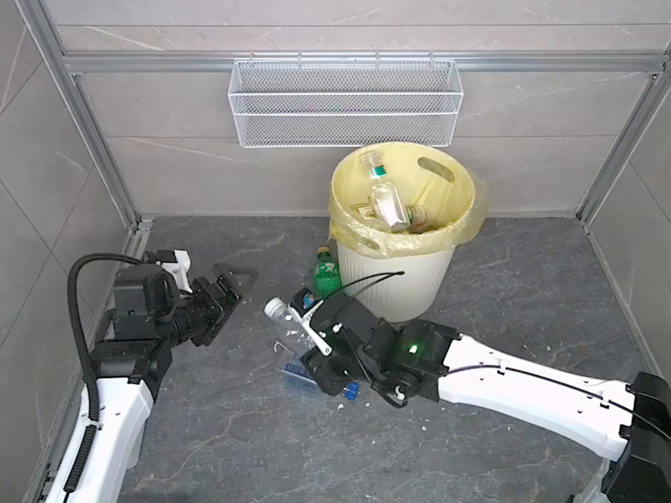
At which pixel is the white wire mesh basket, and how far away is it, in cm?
(259, 105), 90.8 cm
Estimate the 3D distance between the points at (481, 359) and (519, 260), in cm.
71.6
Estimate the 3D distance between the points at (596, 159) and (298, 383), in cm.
87.5
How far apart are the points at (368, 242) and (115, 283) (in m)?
0.399
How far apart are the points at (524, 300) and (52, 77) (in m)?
1.090
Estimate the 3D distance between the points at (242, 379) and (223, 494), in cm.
21.0
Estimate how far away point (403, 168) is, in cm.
96.7
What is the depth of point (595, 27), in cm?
89.8
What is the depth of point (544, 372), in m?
0.482
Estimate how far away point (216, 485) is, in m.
0.819
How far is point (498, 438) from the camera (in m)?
0.876
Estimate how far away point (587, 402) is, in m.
0.454
